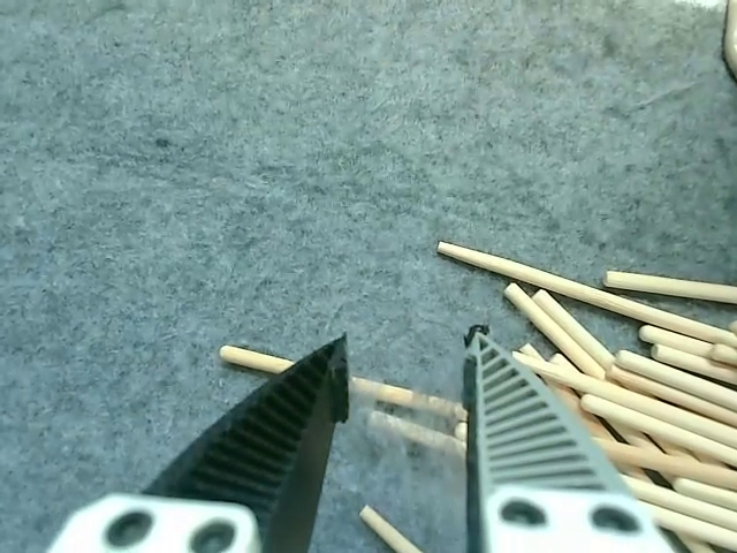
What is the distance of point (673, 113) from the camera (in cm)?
19.3

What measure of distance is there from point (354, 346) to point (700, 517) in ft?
0.399

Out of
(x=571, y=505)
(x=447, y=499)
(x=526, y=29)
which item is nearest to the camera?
(x=571, y=505)

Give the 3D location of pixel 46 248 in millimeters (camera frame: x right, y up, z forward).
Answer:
(-121, 10, 198)

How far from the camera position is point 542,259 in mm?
186

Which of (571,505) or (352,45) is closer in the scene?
(571,505)

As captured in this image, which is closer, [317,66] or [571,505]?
[571,505]

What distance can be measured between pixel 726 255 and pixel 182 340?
19.5 centimetres

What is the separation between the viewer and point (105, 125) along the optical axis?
0.205 m

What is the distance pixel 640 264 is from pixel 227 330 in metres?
0.149

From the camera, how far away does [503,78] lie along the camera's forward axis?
19.8 cm

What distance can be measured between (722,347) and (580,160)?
0.256 feet

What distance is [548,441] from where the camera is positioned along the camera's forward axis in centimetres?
9.2

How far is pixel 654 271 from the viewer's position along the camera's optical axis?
0.183 metres

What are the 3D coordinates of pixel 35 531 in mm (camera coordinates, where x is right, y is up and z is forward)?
(-116, -90, 182)

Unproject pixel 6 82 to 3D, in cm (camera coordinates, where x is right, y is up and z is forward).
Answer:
(-14.6, 7.8, 21.0)

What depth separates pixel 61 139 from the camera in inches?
8.06

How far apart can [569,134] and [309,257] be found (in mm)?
107

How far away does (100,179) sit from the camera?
201mm

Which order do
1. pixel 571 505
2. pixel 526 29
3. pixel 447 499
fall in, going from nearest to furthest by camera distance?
pixel 571 505
pixel 447 499
pixel 526 29

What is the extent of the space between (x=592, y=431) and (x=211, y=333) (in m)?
0.135

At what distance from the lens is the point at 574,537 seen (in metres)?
0.070
